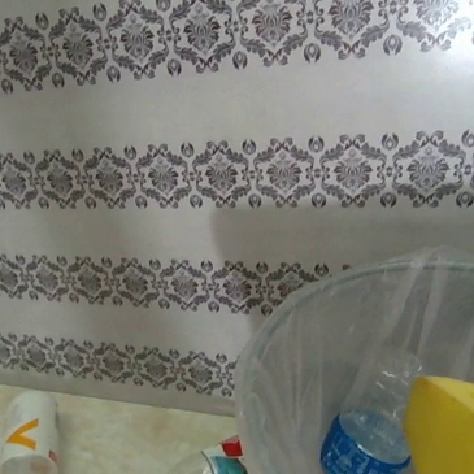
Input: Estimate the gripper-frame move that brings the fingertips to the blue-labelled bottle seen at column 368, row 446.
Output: Right by 16.9 centimeters / down by 28.3 centimeters / forward by 22.2 centimeters
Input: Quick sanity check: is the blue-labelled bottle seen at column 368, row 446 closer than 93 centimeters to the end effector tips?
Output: Yes
